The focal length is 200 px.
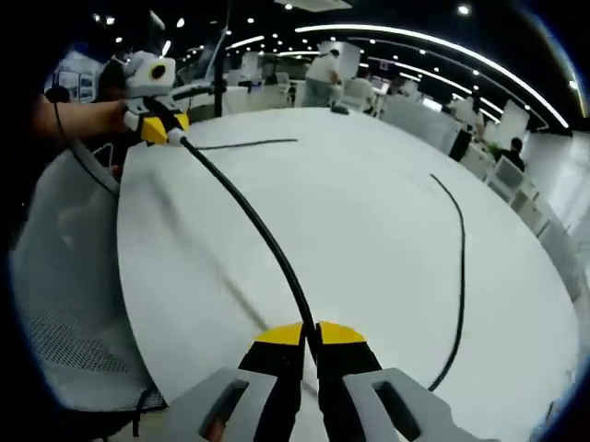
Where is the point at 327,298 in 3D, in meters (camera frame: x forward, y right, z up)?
(0.180, 0.025, -0.068)

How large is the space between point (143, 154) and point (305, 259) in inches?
21.18

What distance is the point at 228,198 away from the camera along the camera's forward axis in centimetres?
27.0

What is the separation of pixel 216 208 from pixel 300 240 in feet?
0.416

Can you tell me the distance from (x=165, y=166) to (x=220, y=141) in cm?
16.3

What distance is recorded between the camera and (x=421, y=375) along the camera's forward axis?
122mm

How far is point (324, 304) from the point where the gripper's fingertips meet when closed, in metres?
0.053

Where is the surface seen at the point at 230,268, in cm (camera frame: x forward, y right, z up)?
(19.0, -7.5, -4.1)

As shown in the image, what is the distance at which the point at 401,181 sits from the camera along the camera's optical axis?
38.2 centimetres

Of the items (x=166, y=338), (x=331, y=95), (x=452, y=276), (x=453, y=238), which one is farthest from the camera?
(x=331, y=95)

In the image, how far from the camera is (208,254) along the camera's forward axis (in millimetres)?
198

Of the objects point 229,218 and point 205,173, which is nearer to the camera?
point 229,218

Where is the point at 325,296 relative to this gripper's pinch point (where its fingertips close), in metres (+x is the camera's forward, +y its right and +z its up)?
(0.056, 0.019, -0.004)

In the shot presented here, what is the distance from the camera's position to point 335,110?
0.854 metres

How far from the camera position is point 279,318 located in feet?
0.526

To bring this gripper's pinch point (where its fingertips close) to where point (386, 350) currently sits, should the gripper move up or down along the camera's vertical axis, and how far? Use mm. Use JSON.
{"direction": "down", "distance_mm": 52}

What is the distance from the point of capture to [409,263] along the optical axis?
0.728ft

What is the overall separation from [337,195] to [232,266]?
0.196m

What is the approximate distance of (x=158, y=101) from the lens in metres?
0.177

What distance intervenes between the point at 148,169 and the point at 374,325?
494mm

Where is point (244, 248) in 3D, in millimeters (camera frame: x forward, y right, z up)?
(211, -64, -22)

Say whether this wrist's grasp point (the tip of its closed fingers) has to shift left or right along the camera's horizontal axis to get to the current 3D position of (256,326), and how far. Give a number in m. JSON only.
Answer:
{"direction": "left", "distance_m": 0.043}

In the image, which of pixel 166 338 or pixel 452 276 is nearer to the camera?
pixel 166 338

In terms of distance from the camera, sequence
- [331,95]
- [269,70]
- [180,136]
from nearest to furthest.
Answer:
[180,136] → [331,95] → [269,70]

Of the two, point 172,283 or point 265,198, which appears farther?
point 265,198

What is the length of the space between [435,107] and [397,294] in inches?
154.62

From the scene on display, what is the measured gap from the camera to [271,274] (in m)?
0.192
